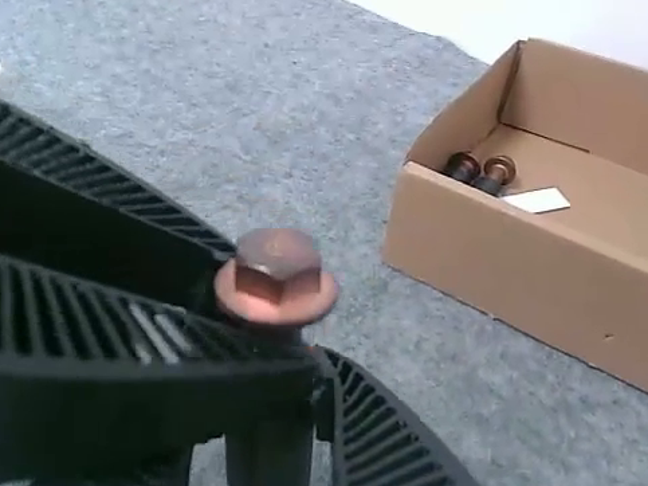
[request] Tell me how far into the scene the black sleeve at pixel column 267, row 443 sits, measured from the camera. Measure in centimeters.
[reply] 12.6cm
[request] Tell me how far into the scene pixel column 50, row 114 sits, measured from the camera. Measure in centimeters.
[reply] 44.4cm
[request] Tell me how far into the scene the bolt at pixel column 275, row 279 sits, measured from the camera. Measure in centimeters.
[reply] 11.2cm
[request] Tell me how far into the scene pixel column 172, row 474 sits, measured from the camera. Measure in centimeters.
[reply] 9.2cm
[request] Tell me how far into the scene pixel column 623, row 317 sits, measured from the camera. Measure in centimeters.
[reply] 27.6cm
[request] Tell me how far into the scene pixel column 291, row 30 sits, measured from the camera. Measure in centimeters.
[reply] 58.6cm
